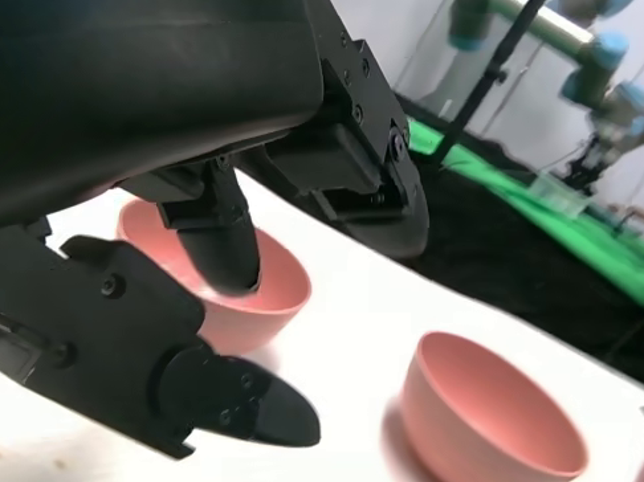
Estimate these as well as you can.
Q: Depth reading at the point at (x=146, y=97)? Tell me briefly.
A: 2.5 in, roughly.
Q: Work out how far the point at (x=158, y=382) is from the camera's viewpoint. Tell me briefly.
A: Depth: 3.9 in.
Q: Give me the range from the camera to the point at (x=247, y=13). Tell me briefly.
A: Around 3.0 in.
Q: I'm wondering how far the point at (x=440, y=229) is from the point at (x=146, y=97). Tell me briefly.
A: 35.5 in or so.
